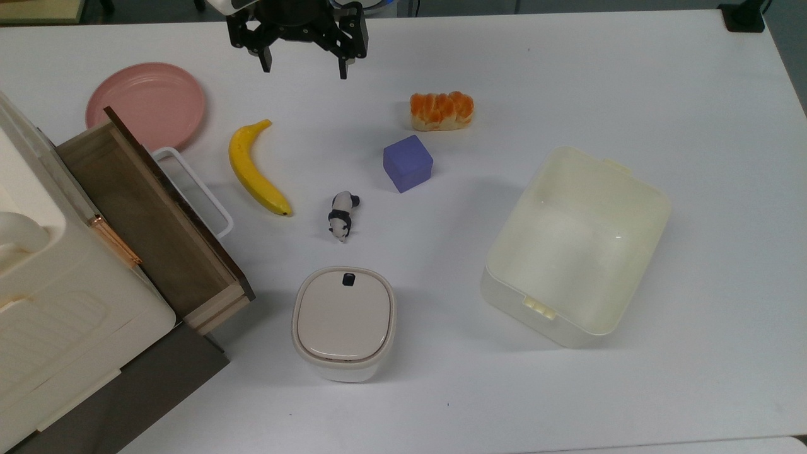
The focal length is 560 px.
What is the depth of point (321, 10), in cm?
57.0
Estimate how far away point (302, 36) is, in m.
0.60
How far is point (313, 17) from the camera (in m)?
0.56
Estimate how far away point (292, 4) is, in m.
0.54
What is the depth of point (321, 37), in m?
0.61
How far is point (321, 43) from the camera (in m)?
0.61
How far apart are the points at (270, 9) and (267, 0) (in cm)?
1.0
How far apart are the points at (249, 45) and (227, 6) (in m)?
0.16
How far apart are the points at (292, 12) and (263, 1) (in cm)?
2.8
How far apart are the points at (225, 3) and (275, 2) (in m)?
0.06
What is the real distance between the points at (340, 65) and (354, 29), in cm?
6.8
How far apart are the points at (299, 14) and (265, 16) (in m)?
0.04
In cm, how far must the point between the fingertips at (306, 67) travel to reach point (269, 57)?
4.5
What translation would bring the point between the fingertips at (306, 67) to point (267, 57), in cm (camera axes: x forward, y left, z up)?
-2.0, 4.3, 0.6
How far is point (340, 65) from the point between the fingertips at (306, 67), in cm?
5.4
